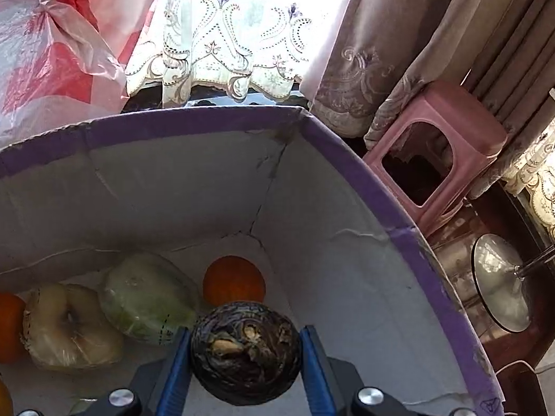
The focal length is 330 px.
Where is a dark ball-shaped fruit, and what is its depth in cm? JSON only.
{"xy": [247, 352], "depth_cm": 10.0}
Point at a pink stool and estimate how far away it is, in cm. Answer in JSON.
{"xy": [433, 147], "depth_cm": 112.1}
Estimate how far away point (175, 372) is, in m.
0.092
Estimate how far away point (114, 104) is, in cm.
16.3
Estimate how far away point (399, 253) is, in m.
0.129
